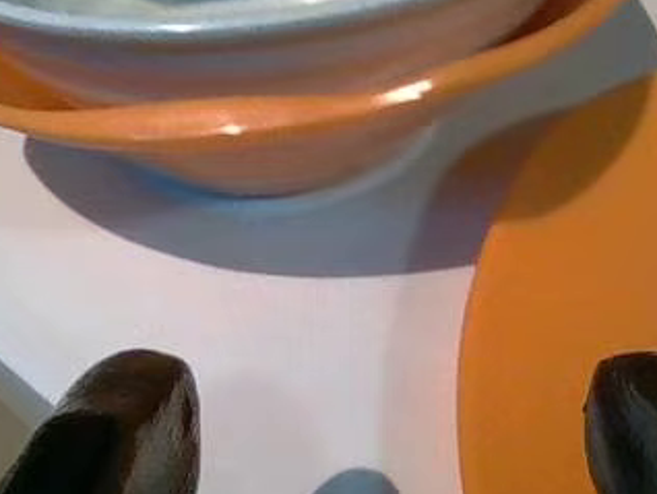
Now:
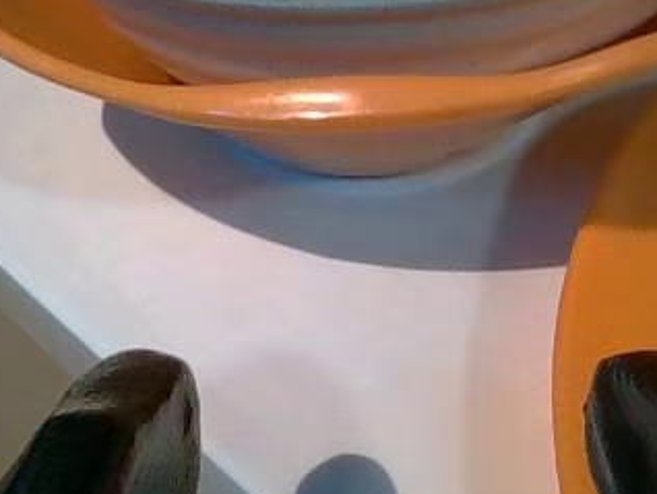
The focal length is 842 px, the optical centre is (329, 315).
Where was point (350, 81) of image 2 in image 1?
[240, 101]
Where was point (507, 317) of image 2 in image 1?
[413, 321]
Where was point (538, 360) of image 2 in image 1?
[441, 360]
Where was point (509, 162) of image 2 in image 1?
[417, 178]
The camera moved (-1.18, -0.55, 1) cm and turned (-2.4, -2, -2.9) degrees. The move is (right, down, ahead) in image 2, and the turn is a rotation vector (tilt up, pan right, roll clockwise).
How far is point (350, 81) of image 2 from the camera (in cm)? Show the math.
Same point in image 1: (240, 101)
Lens distortion: small
Corrected for the turn = (240, 101) rotated by (2.4, 2, 2.9) degrees = (281, 60)
Shift in x = 281 - 350 = -69 px
Pixels from centre = 281 - 329 = -48 px
Depth = (focal length * move right - pixels from centre * move ahead) / shift = (842 * (-1.18) - (-48) * 1) / (-69) = (-993.56 - (-48)) / (-69) = -945.56 / (-69) = 13.7 cm
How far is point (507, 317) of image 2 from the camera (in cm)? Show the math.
Same point in image 1: (413, 321)
Lens distortion: small
Corrected for the turn = (413, 321) rotated by (2.4, 2, 2.9) degrees = (443, 291)
Shift in x = 443 - 507 = -64 px
Pixels from centre = 443 - 329 = 114 px
Depth = (focal length * move right - pixels from centre * move ahead) / shift = (842 * (-1.18) - 114 * 1) / (-64) = (-993.56 - 114) / (-64) = -1107.56 / (-64) = 17.3 cm
